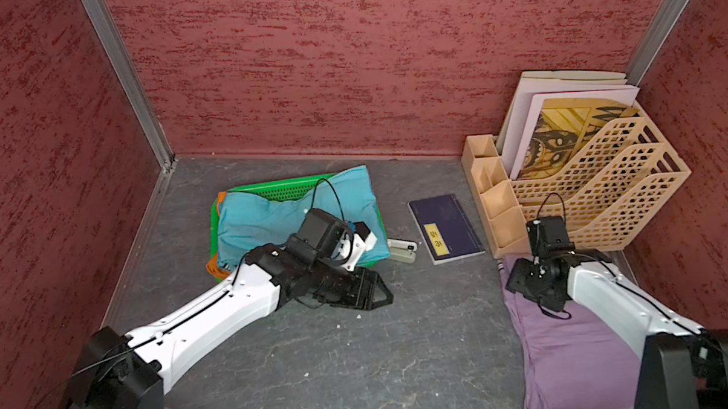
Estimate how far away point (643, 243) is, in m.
1.03
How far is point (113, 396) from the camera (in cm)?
45.7
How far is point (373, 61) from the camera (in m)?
1.02
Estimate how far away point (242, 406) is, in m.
0.82
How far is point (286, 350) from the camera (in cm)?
89.4
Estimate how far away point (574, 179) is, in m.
1.07
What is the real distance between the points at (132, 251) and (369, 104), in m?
0.70
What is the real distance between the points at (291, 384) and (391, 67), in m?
0.73
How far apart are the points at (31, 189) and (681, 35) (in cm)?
128.5
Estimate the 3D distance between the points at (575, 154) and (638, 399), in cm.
65.4
